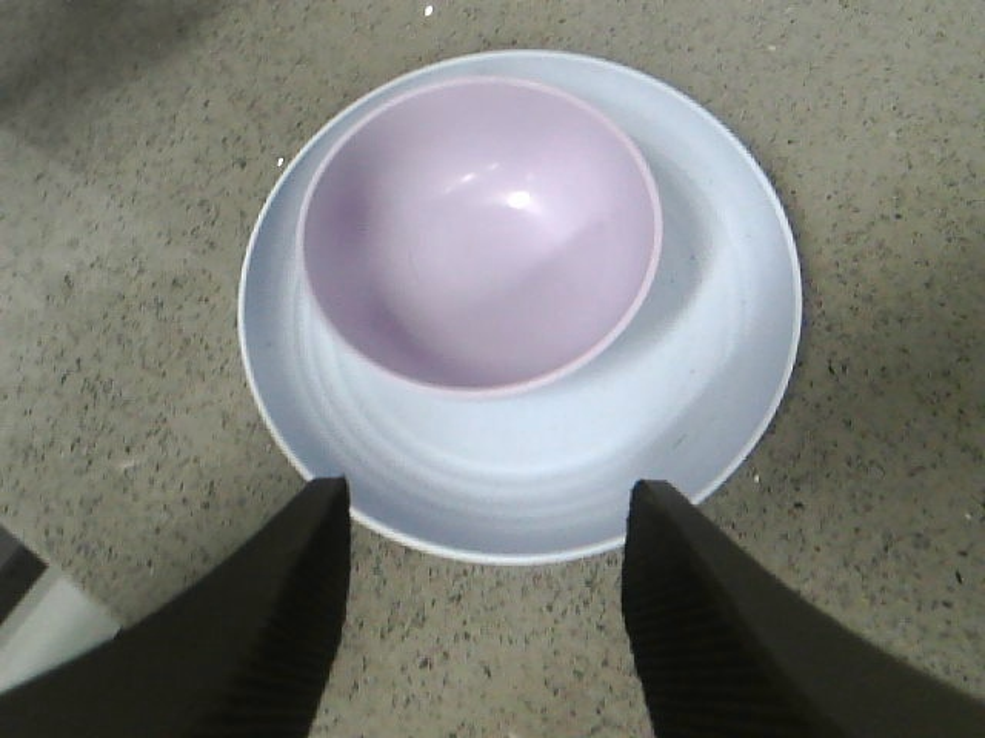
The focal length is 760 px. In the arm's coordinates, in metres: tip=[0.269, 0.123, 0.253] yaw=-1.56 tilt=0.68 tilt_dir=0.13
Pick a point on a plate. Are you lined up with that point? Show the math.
Plate: at (500, 480)
Going straight down, the gripper lands at: (525, 558)
Error right in the picture ≈ -0.010 m
Error up in the picture ≈ 0.030 m
Picture right, in the arm's axes = (cos(yaw), sin(yaw)) = (cos(-1.56), sin(-1.56)) = (0.011, -1.000)
Picture up, in the arm's axes = (-sin(yaw), cos(yaw)) = (1.000, 0.011)
Move = error right · picture right + error up · picture up = -0.010 · (0.011, -1.000) + 0.030 · (1.000, 0.011) = (0.030, 0.010) m
Goal = tip + move = (0.269, 0.123) + (0.030, 0.010) = (0.299, 0.133) m
Distance to move = √(0.030² + 0.010²) = 0.032 m
Lined up (within 0.02 m)? 0.032 ≥ 0.02, so no
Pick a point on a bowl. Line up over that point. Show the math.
Bowl: at (480, 222)
Going straight down, the gripper lands at: (525, 558)
Error right in the picture ≈ -0.019 m
Error up in the picture ≈ 0.144 m
Picture right, in the arm's axes = (cos(yaw), sin(yaw)) = (cos(-1.56), sin(-1.56)) = (0.011, -1.000)
Picture up, in the arm's axes = (-sin(yaw), cos(yaw)) = (1.000, 0.011)
Move = error right · picture right + error up · picture up = -0.019 · (0.011, -1.000) + 0.144 · (1.000, 0.011) = (0.144, 0.021) m
Goal = tip + move = (0.269, 0.123) + (0.144, 0.021) = (0.413, 0.144) m
Distance to move = √(0.144² + 0.021²) = 0.146 m
Already lined up (within 0.02 m)? 0.146 ≥ 0.02, so no
